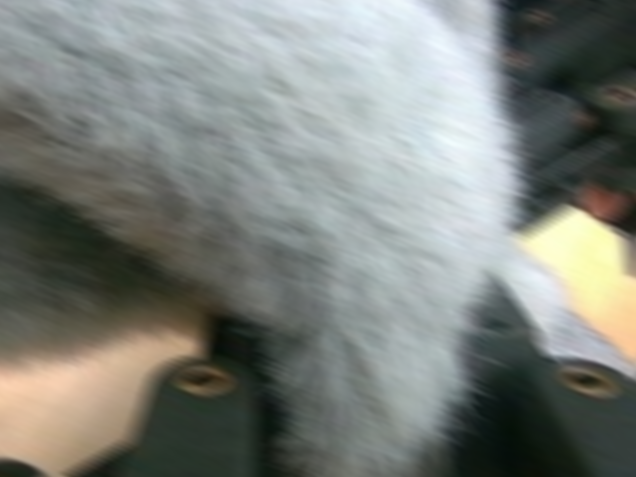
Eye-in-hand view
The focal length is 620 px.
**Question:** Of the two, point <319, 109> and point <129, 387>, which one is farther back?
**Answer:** point <129, 387>

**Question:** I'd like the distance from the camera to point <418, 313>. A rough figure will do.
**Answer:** 3 inches

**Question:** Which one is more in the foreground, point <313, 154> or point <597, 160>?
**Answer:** point <313, 154>

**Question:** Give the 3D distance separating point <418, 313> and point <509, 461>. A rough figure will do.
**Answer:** 1 inch

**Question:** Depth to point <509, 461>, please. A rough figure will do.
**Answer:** 3 inches

